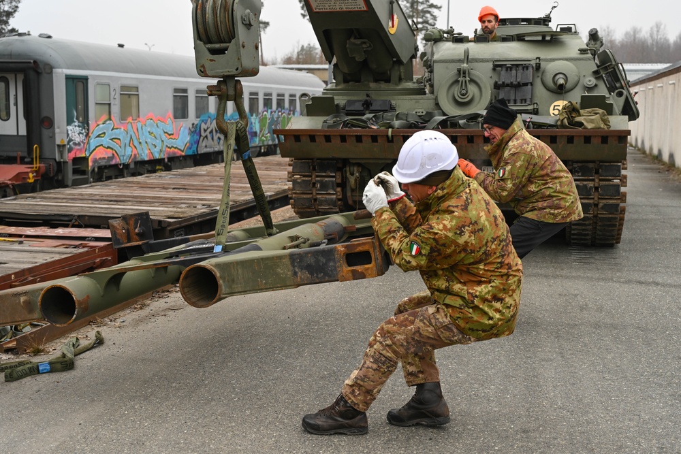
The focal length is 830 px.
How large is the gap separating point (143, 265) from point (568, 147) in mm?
5458

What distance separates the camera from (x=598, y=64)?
35.2 ft

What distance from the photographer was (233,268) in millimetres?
4879

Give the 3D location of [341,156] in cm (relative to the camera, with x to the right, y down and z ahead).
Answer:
(1, -82, 962)

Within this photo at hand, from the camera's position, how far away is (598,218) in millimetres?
9477

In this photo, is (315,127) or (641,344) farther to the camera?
(315,127)

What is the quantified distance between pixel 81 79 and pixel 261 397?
12870 millimetres

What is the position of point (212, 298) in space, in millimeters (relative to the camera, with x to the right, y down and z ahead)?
(-772, 430, 4980)

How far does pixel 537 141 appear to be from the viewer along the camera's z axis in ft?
20.8

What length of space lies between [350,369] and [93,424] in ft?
5.69

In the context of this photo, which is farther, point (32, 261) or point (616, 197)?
point (616, 197)

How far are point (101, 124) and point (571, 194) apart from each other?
12925 mm

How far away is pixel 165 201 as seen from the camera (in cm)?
969

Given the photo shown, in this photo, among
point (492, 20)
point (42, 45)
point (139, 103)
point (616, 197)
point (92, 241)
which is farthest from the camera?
point (139, 103)

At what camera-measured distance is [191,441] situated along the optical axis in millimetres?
4445

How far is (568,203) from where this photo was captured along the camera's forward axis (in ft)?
20.6

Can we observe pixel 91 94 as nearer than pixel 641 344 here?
No

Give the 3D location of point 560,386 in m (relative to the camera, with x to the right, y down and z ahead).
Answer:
(1.41, 1.02, 5.29)

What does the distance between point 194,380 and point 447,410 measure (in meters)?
1.70

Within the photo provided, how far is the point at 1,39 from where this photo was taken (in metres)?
16.1

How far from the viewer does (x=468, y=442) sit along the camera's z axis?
4480 millimetres

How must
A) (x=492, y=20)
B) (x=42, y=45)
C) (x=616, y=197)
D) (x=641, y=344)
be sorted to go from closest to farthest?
(x=641, y=344) → (x=616, y=197) → (x=492, y=20) → (x=42, y=45)

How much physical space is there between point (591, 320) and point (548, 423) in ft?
7.61
